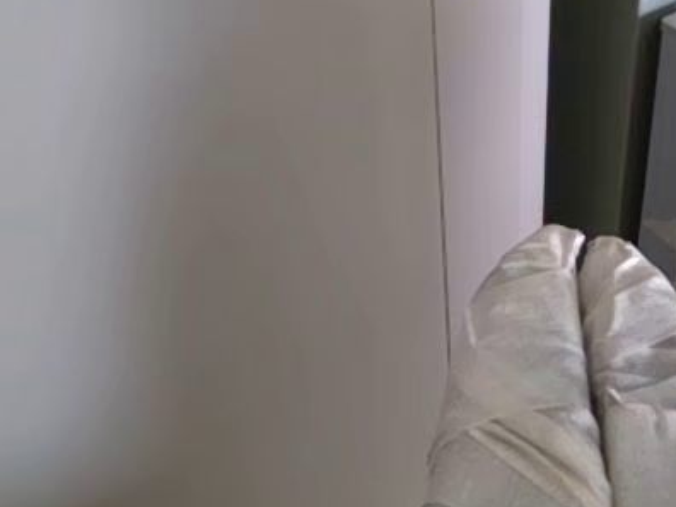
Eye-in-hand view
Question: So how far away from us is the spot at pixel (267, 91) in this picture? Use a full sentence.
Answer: In camera coordinates, the spot at pixel (267, 91) has a depth of 46.0 cm.

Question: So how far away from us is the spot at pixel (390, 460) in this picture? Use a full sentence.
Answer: In camera coordinates, the spot at pixel (390, 460) has a depth of 65.6 cm.

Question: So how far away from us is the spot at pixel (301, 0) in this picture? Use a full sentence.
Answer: In camera coordinates, the spot at pixel (301, 0) has a depth of 44.3 cm.

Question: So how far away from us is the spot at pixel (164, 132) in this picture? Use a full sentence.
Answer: In camera coordinates, the spot at pixel (164, 132) has a depth of 44.5 cm.

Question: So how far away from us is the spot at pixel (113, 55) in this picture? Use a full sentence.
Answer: In camera coordinates, the spot at pixel (113, 55) has a depth of 41.6 cm.

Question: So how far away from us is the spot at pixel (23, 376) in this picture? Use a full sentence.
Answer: In camera coordinates, the spot at pixel (23, 376) has a depth of 47.9 cm.

